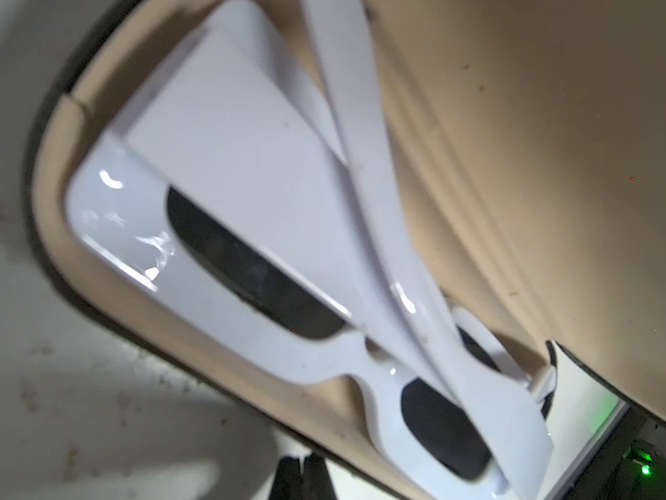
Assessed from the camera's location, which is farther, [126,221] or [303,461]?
[303,461]

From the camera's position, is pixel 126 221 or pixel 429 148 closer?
pixel 126 221

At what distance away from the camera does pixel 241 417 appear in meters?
0.094

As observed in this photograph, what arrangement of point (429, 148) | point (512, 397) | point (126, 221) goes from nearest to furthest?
point (126, 221) → point (429, 148) → point (512, 397)

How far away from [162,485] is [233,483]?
0.055 ft

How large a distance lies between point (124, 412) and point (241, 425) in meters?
0.027

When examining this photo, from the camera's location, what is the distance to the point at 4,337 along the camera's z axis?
0.061 meters

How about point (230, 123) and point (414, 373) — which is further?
point (414, 373)

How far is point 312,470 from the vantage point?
8.9cm

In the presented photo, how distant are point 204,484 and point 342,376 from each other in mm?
37

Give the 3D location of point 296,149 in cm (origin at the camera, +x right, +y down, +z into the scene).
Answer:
(-0.6, -1.4, 6.3)

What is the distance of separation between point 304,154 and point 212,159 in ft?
0.045

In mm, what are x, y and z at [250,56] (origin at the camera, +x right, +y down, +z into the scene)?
(-12, -26, 60)

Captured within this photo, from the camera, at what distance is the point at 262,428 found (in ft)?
0.321

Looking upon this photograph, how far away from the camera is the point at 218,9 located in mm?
60

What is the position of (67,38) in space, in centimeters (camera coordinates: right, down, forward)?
(-3.9, -2.9, 5.8)

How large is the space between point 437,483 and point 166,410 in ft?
0.215

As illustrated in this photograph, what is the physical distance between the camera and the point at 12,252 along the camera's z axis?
0.196ft

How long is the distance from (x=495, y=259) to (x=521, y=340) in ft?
0.095

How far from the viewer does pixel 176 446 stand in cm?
8.5

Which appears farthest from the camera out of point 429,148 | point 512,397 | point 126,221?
point 512,397

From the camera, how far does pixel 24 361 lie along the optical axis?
0.210 feet

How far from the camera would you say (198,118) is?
0.055 meters
